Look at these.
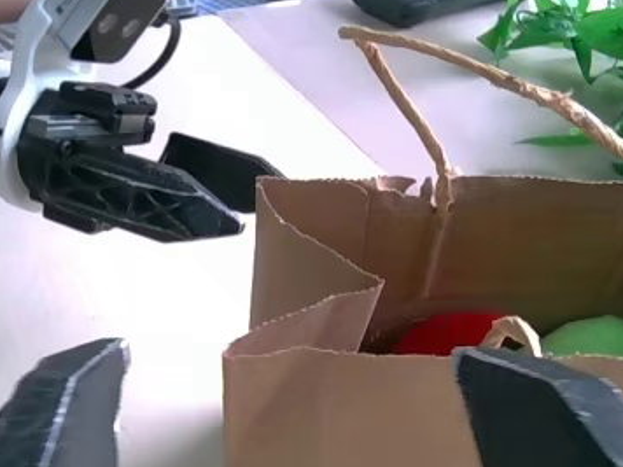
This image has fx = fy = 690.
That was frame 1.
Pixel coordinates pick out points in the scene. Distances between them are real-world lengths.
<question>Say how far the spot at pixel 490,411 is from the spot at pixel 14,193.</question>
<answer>around 256 millimeters</answer>
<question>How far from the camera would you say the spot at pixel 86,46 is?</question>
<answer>around 299 millimeters</answer>
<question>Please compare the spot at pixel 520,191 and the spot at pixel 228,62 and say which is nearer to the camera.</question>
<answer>the spot at pixel 520,191</answer>
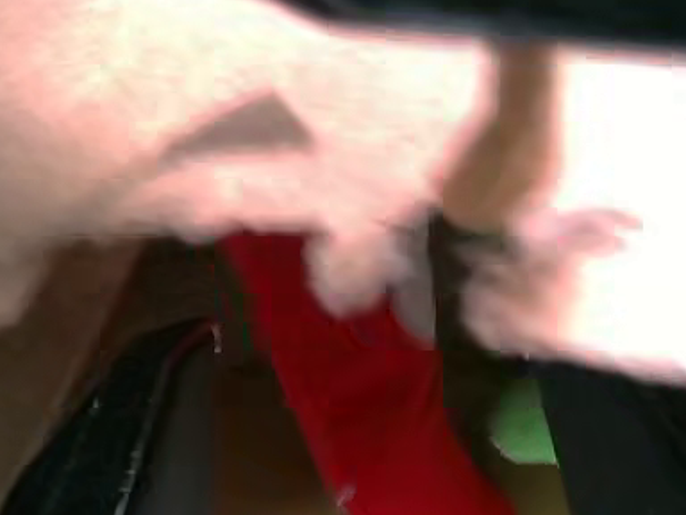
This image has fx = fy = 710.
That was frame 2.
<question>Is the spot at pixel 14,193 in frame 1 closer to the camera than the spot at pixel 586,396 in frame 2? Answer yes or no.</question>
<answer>no</answer>
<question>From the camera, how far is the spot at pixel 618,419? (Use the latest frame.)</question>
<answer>around 77 millimeters</answer>
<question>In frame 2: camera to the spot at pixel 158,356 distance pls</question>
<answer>around 83 millimeters</answer>
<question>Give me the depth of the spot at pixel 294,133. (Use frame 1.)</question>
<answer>around 558 millimeters</answer>
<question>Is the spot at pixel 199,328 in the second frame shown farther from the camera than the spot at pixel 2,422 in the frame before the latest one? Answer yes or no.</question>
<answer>yes</answer>
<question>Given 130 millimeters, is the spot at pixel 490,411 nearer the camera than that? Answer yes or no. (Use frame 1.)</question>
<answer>yes</answer>
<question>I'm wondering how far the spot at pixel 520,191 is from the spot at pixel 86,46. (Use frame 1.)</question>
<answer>around 191 millimeters</answer>
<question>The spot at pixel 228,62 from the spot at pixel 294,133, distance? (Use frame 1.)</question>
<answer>around 151 millimeters</answer>
